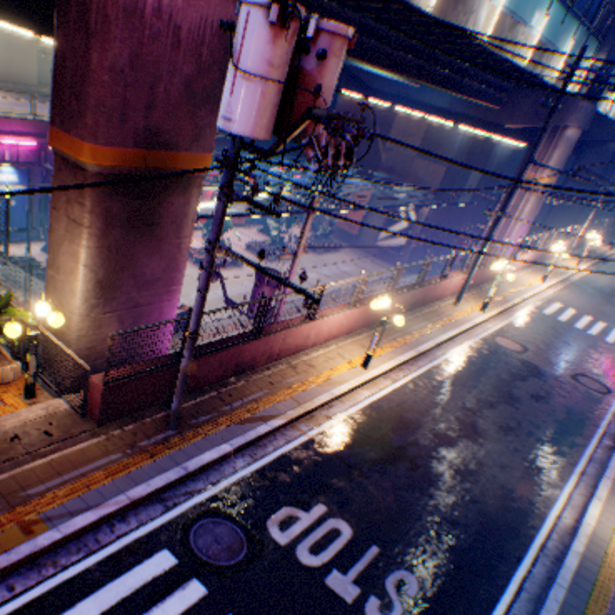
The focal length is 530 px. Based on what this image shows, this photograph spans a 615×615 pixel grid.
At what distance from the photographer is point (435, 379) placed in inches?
707

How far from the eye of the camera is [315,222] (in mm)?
56298

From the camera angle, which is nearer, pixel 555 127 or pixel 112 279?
pixel 112 279

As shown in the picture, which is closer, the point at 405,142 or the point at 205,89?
the point at 205,89

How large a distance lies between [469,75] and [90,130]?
25.8 m

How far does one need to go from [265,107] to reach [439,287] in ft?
57.8

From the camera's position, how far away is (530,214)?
3781cm

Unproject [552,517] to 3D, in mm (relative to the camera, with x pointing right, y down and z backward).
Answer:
(5655, 5013, -12911)

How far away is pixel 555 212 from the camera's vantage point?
4879 cm

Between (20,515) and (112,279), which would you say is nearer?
(20,515)

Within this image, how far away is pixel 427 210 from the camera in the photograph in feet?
164

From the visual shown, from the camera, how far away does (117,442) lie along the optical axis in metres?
10.0

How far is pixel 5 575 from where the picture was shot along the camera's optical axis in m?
6.90

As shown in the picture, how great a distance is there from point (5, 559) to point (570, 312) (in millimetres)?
30020

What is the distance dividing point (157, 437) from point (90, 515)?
2.56 metres

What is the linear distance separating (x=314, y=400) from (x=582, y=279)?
3170 cm

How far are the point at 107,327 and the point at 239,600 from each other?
6.54 meters

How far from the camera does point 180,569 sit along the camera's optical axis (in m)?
8.09

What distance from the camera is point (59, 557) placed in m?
7.48

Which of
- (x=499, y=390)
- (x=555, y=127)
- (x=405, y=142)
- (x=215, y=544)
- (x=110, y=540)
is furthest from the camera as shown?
(x=405, y=142)

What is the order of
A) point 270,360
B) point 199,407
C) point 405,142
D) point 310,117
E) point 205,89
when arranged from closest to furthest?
point 310,117 → point 205,89 → point 199,407 → point 270,360 → point 405,142

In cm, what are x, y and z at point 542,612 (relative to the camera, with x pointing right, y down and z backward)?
(420, 557, -969)

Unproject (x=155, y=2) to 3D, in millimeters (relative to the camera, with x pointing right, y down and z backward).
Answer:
(-2604, -4991, -9391)
